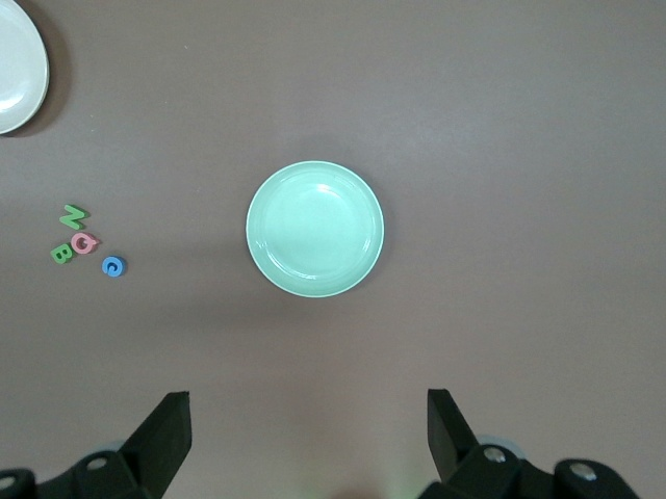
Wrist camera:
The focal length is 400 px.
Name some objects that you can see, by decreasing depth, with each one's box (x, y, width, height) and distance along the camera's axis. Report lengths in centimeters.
1. pink letter: [71, 232, 28, 23]; 61.4 cm
2. green letter: [51, 243, 23, 21]; 61.1 cm
3. green letter: [59, 205, 29, 26]; 60.1 cm
4. mint green plate: [247, 161, 137, 136]; 60.0 cm

